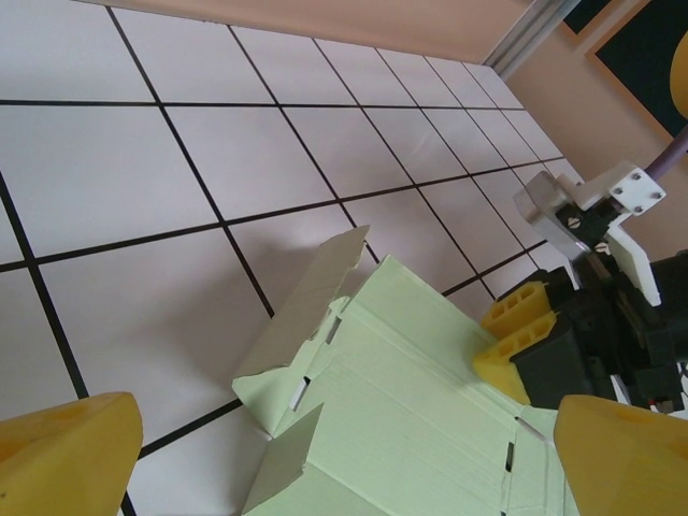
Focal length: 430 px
Please identify which of the card at (409,376) and the surface at (374,67) is nearest the camera. card at (409,376)
Which of the surface at (504,80) and the surface at (519,205) is at the front, depth-wise? surface at (519,205)
From the camera, how far is the surface at (173,444) (centimeters)? A rough figure will do. Number only. 19
Please tell me the depth of the surface at (330,324) as seen from the camera. Answer in centimeters. A rough figure will do. Number only. 26
How far is the surface at (269,37) from where the picture was taken (centimeters)? A rough figure will do. Number only. 40
Estimate the distance between the camera and the surface at (421,388). Answer in centimeters. A rough figure will do. Number only. 27
Tell me how far it is between the surface at (269,37) and the card at (409,376). Answer in centimeters. A rough figure will do. Number only. 33
